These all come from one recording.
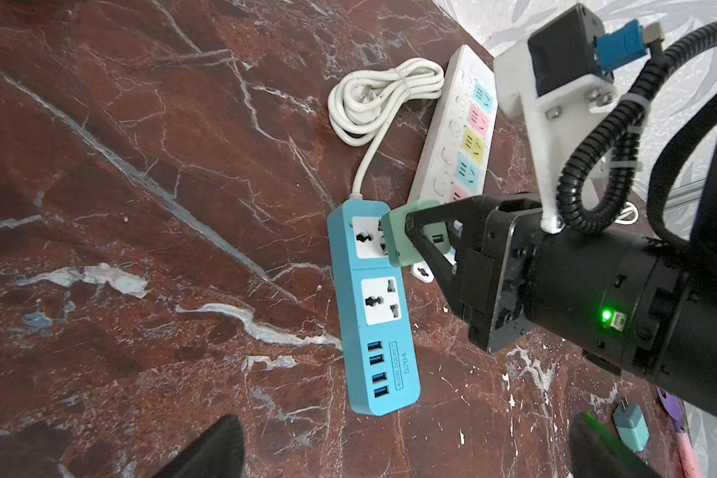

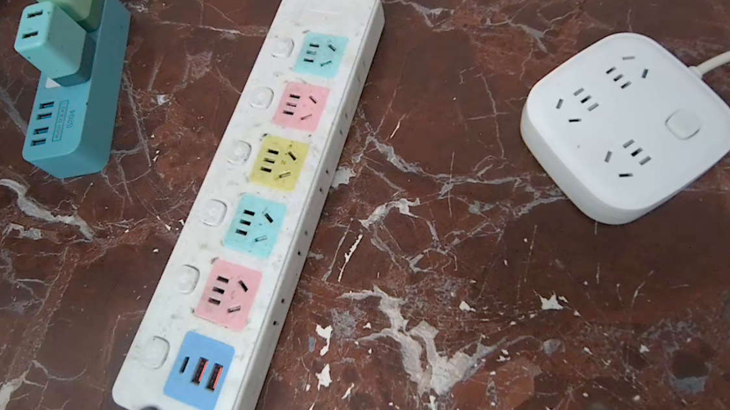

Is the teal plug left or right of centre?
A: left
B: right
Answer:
A: left
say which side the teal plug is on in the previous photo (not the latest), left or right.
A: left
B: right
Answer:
B: right
